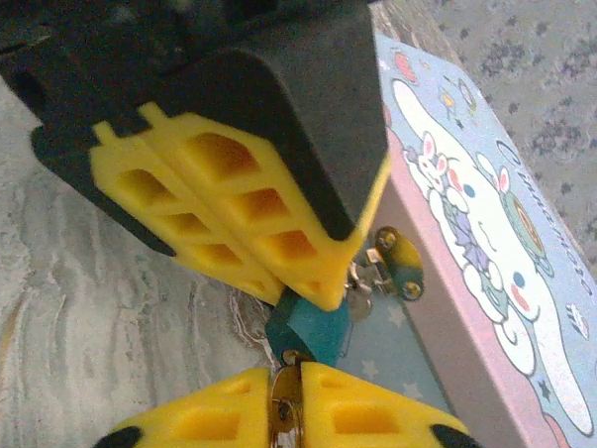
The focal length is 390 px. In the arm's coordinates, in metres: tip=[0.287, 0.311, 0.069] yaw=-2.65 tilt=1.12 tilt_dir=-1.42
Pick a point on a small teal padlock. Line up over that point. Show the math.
Small teal padlock: pixel (313, 331)
Where the gripper would land: (285, 384)
Gap right in the picture ~ 0.001 m
Gap up in the picture ~ 0.010 m
Picture right, in the arm's axes = (cos(yaw), sin(yaw)) = (cos(-2.65), sin(-2.65)) = (-0.882, -0.472)
Picture up, in the arm's axes = (-sin(yaw), cos(yaw)) = (0.472, -0.882)
Move = gap right * picture right + gap up * picture up = 0.001 * (-0.882, -0.472) + 0.010 * (0.472, -0.882) = (0.004, -0.009) m
New position = tip + move = (0.287, 0.311) + (0.004, -0.009) = (0.291, 0.302) m
Distance to move = sqrt(0.004**2 + (-0.009)**2) = 0.010 m
Lined up already (within 0.02 m)? 0.010 < 0.02, so yes
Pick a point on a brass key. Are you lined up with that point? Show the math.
Brass key: pixel (283, 410)
Where the gripper would land: (285, 384)
Gap right in the picture ~ -0.006 m
Gap up in the picture ~ -0.008 m
Picture right, in the arm's axes = (cos(yaw), sin(yaw)) = (cos(-2.65), sin(-2.65)) = (-0.882, -0.472)
Picture up, in the arm's axes = (-sin(yaw), cos(yaw)) = (0.472, -0.882)
Move = gap right * picture right + gap up * picture up = -0.006 * (-0.882, -0.472) + (-0.008) * (0.472, -0.882) = (0.002, 0.010) m
New position = tip + move = (0.287, 0.311) + (0.002, 0.010) = (0.289, 0.321) m
Distance to move = sqrt(0.002**2 + 0.010**2) = 0.010 m
Lined up (within 0.02 m)? 0.010 < 0.02, so yes
